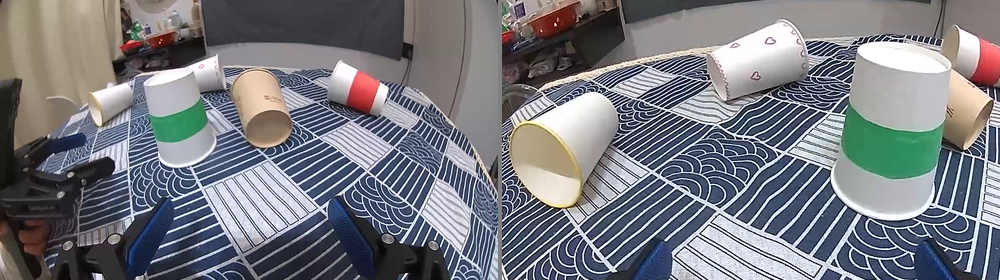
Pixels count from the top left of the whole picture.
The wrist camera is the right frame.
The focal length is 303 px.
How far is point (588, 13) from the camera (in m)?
0.78
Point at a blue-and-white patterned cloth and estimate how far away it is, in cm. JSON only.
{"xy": [743, 180], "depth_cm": 20.5}
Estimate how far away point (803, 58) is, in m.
0.30
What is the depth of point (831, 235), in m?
0.17
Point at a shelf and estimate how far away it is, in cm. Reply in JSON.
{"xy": [593, 31], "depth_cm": 72.0}
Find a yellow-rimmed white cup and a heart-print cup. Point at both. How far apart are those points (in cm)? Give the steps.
Yellow-rimmed white cup: at (560, 148), depth: about 16.7 cm
Heart-print cup: at (759, 65), depth: about 28.2 cm
Difference in the image plane: about 15.5 cm
Depth difference = 28.2 - 16.7 = 11.5 cm
Distance = sqrt(difference in the image plane^2 + depth difference^2) = sqrt(15.5^2 + 11.5^2) = 19.3 cm
